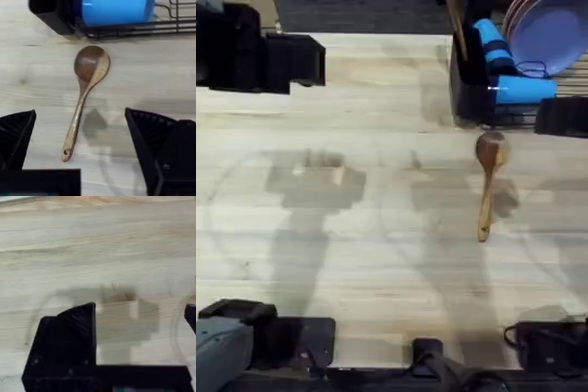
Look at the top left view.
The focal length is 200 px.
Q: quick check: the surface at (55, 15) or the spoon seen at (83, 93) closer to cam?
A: The surface at (55, 15)
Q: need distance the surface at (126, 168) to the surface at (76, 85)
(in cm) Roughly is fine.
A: 19 centimetres
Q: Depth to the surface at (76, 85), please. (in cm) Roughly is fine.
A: 42 centimetres
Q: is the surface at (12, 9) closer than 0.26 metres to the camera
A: No
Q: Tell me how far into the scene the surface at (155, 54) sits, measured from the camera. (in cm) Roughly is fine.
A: 40 centimetres
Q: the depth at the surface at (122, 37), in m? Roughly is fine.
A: 0.41 metres
